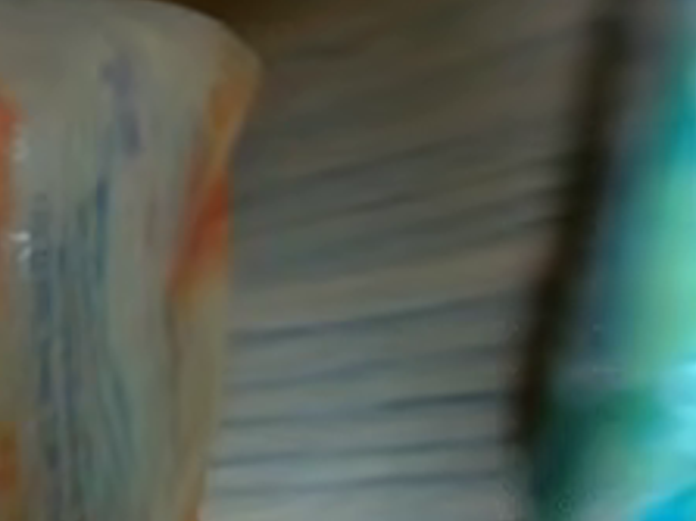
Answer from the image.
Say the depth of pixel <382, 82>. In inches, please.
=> Roughly 5.2 in
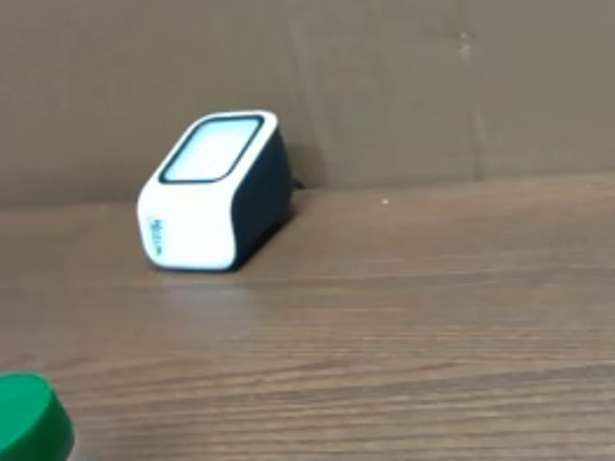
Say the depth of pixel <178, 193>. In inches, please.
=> Roughly 23.6 in
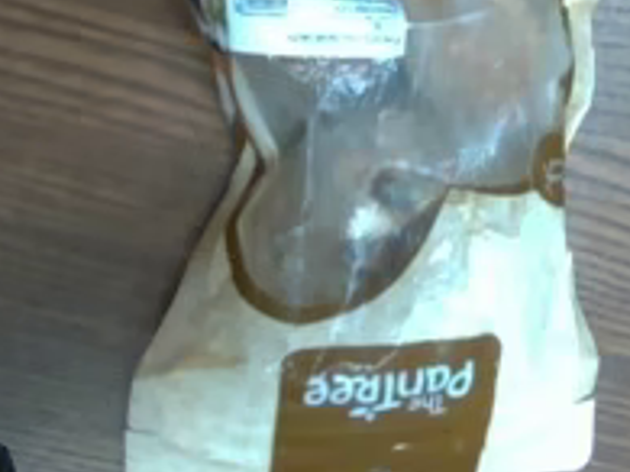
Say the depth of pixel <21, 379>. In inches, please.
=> Roughly 14.3 in
